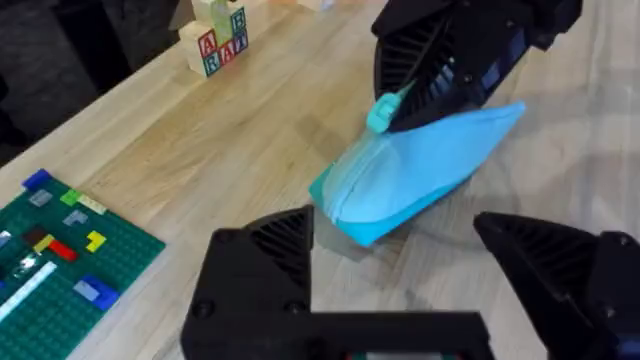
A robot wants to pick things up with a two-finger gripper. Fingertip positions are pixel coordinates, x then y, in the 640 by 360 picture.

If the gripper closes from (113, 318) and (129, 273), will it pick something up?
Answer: No

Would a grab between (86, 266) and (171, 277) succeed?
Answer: No

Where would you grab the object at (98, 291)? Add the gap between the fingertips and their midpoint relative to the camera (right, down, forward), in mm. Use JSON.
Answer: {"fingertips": [[79, 312], [118, 274]], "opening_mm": 39, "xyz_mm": [-185, 92, 310]}

